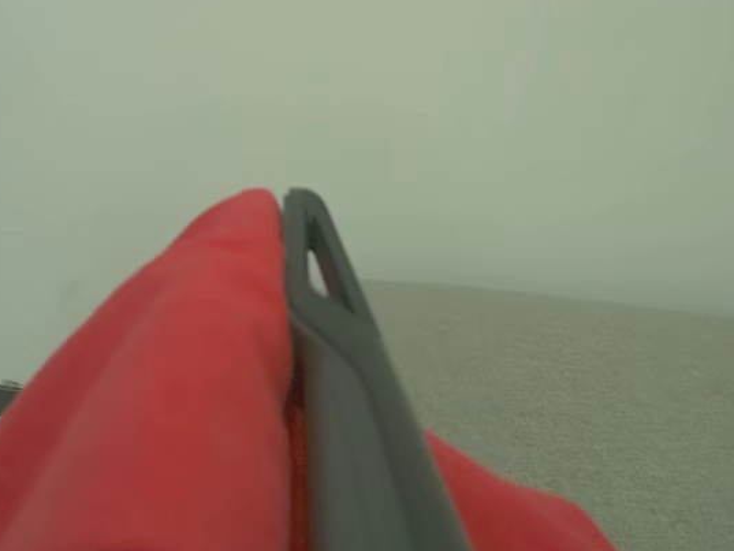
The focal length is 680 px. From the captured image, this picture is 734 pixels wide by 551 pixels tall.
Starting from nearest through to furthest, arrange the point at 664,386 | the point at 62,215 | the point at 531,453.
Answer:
the point at 531,453, the point at 664,386, the point at 62,215

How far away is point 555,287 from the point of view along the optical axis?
0.68 metres

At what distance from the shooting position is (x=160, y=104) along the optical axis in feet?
1.81

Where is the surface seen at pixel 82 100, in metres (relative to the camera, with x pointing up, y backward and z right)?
(0.149, -0.544, -0.242)

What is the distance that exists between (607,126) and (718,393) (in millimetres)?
246

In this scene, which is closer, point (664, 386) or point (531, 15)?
point (664, 386)

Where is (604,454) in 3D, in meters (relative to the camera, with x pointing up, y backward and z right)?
(-0.086, -0.368, 0.114)

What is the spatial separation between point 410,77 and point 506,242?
0.600ft

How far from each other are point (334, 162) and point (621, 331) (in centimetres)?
25.7

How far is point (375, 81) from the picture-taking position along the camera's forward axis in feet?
1.82

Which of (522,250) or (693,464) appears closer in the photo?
(693,464)

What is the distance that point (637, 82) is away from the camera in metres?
0.57

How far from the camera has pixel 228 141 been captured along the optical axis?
1.889ft

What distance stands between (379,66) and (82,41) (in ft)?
0.81

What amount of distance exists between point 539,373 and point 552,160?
247 millimetres

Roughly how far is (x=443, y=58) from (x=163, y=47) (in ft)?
0.75

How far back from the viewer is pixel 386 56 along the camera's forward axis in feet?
1.78

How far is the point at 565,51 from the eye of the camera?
550 mm

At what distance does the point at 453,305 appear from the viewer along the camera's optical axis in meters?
0.48

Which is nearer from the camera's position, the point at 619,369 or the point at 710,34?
the point at 619,369

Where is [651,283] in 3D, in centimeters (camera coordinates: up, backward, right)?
(-0.5, -68.2, 25.7)

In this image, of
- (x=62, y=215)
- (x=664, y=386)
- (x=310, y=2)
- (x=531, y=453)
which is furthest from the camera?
(x=62, y=215)

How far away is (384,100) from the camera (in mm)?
563
